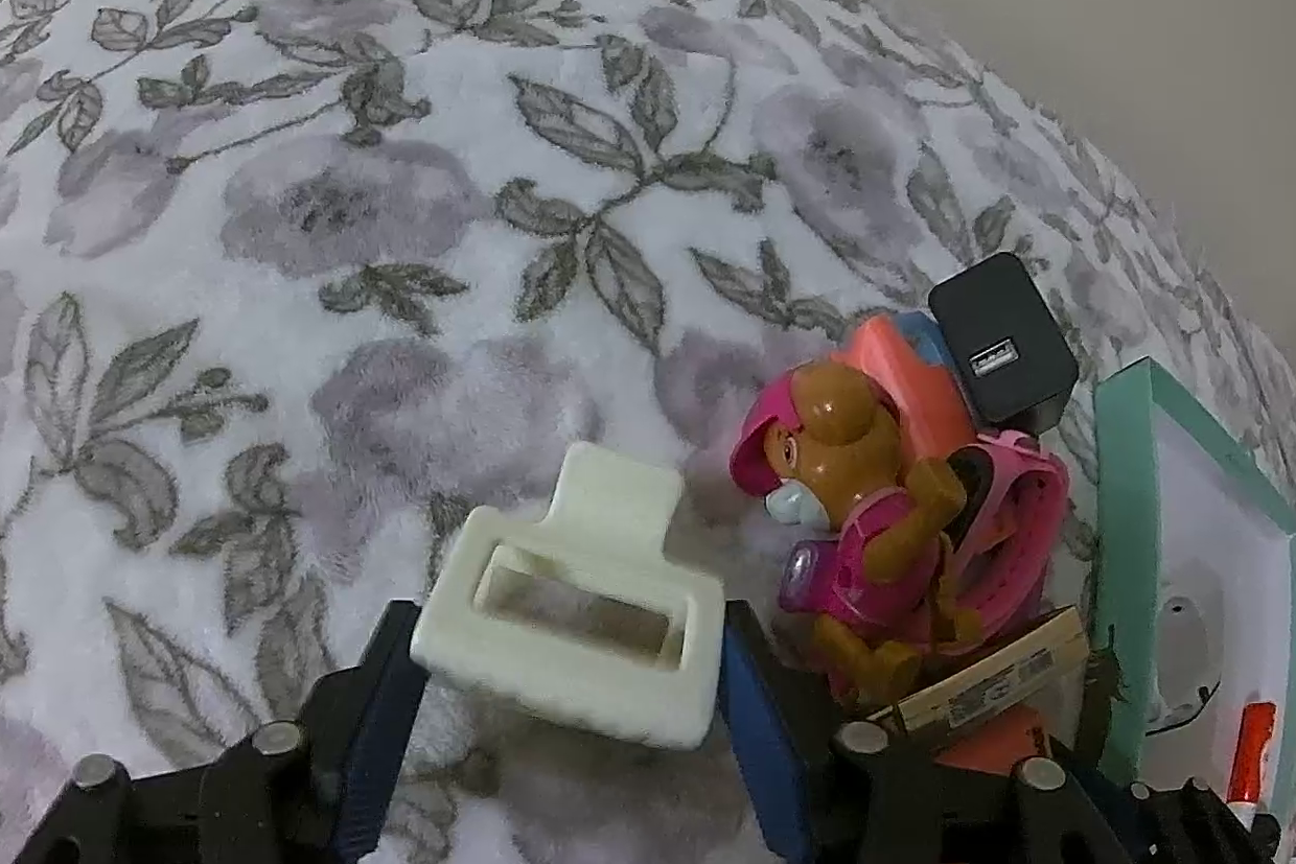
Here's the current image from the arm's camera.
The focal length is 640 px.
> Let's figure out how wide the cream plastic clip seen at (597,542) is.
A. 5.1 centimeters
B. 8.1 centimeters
A
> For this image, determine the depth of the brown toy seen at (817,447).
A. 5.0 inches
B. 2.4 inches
A
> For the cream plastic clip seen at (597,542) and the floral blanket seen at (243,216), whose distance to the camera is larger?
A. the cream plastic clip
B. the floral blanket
B
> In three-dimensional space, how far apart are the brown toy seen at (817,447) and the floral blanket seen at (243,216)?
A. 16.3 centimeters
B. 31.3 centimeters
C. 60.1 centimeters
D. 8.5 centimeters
A
